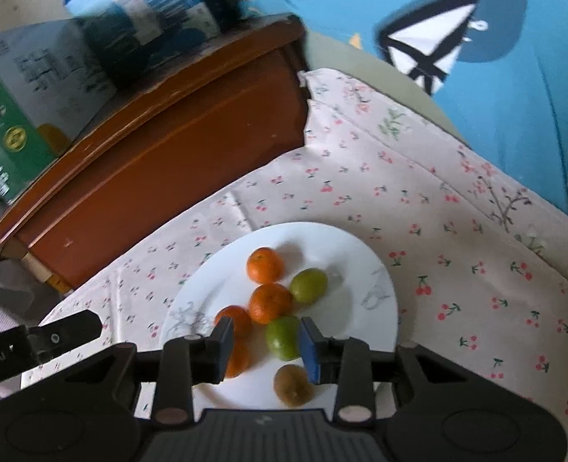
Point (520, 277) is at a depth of 16.4 centimeters.
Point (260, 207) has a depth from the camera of 34.9 centimeters.
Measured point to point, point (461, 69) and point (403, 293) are 16.0 centimeters apart.
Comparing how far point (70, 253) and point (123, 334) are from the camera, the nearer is point (123, 334).
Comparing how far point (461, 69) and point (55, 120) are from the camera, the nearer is point (461, 69).
